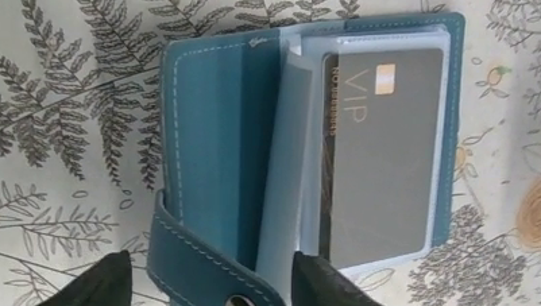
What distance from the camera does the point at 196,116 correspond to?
180 mm

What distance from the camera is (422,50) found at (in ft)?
0.765

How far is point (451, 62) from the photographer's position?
0.816 feet

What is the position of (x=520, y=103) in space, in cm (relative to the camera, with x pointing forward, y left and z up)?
(29.0, -11.9, 2.3)

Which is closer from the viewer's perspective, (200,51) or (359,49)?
(200,51)

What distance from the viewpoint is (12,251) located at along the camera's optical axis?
18.6 cm

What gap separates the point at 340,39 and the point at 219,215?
7.8cm

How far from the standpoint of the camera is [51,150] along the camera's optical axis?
0.612ft

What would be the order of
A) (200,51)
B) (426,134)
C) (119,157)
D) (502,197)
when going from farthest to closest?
(502,197), (426,134), (119,157), (200,51)

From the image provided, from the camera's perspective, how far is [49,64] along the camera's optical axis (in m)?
0.181

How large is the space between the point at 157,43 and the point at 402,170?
0.111 metres

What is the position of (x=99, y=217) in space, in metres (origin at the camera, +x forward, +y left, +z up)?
(0.199, 0.060, -0.023)

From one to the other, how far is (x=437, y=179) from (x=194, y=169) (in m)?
0.121

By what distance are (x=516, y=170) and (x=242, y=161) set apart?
16.7 centimetres

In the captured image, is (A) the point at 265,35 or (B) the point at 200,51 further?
(A) the point at 265,35

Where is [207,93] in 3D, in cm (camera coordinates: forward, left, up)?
(18.2, 2.0, 1.8)

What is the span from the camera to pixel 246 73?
0.193 meters

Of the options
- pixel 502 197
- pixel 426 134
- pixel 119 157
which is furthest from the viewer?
pixel 502 197

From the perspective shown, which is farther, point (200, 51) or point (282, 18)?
point (282, 18)

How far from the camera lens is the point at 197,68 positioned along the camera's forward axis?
17.7 cm

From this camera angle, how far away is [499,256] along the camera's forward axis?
0.308 m

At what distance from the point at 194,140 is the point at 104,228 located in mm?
51

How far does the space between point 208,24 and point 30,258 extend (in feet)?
0.332
